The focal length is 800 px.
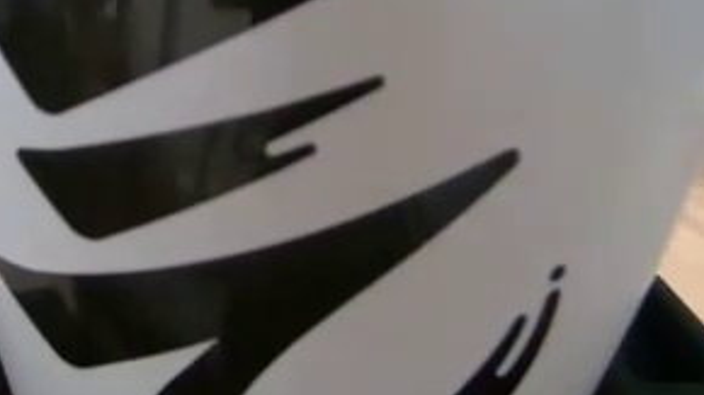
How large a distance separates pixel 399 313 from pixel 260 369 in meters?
0.012

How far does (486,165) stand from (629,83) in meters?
0.012

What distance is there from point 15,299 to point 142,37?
0.029 metres

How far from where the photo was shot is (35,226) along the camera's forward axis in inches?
2.35

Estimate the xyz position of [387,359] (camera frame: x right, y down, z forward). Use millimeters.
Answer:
(2, 13, 65)

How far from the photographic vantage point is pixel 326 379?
6.5 cm

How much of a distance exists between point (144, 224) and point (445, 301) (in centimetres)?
2.4

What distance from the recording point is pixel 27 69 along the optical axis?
0.054 meters

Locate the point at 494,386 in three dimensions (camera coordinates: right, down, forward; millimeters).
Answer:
(12, 16, 71)

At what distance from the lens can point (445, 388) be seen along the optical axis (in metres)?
0.069

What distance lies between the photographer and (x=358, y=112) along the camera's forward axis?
0.054 m

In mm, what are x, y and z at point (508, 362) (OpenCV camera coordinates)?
(13, 14, 70)

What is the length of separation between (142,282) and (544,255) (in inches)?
1.24

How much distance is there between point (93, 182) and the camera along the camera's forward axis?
5.6cm

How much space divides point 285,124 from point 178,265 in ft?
0.046

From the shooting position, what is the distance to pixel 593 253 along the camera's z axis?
0.067 m

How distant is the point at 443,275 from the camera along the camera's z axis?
63mm

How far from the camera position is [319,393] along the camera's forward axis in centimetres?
6.6
